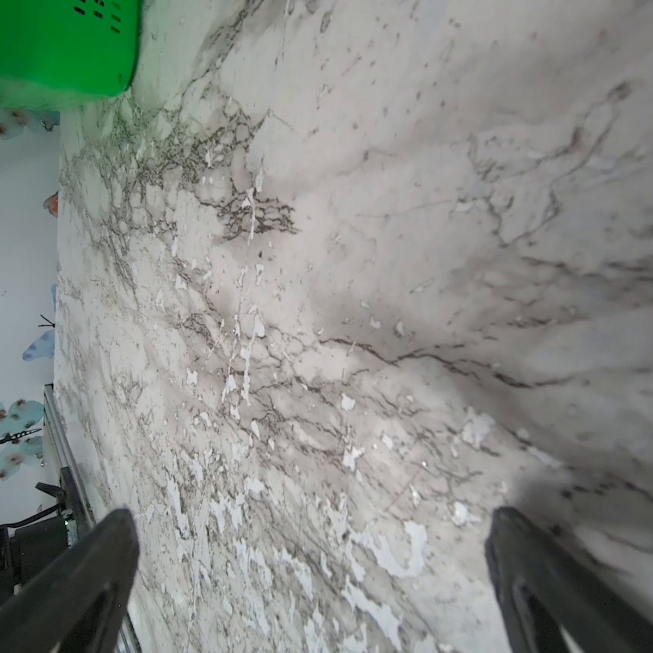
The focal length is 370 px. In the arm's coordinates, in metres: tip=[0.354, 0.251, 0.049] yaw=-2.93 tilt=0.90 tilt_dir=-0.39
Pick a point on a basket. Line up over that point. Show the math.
Basket: pixel (48, 55)
Where the gripper would land: (394, 483)
Error right in the picture: about -0.229 m
Error up in the picture: about 0.218 m
Picture right, in the arm's axes = (cos(yaw), sin(yaw)) = (cos(-2.93), sin(-2.93)) = (-0.978, -0.210)
Picture up, in the arm's axes = (-sin(yaw), cos(yaw)) = (0.210, -0.978)
Move = error right * picture right + error up * picture up = -0.229 * (-0.978, -0.210) + 0.218 * (0.210, -0.978) = (0.270, -0.165) m
Goal = tip + move = (0.354, 0.251) + (0.270, -0.165) = (0.624, 0.086) m
Length of the move = sqrt(0.270^2 + (-0.165)^2) = 0.316 m
Already lined up (within 0.02 m)? 0.316 >= 0.02, so no
